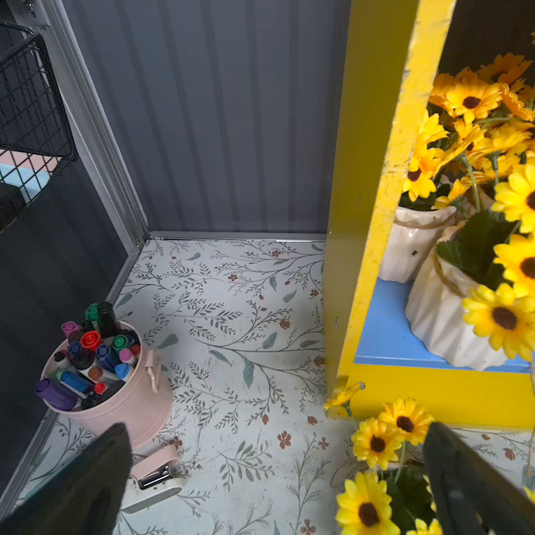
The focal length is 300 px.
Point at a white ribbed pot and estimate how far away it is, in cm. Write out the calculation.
Position in the image: (434, 305)
Opposite edges: (426, 262), (467, 366)
Span in pixels = sqrt((467 - 426)**2 + (366 - 262)**2) = 112 px
Real span ~ 8.5 cm
Distance from the camera = focal length * real span / span in pixels = 300 * 8.5 / 112 = 22.8 cm
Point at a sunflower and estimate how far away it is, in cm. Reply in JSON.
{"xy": [505, 318], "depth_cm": 14.5}
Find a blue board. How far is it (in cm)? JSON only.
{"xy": [389, 346], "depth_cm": 26.5}
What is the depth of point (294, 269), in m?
0.522
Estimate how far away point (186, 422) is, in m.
0.362
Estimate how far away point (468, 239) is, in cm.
21.8
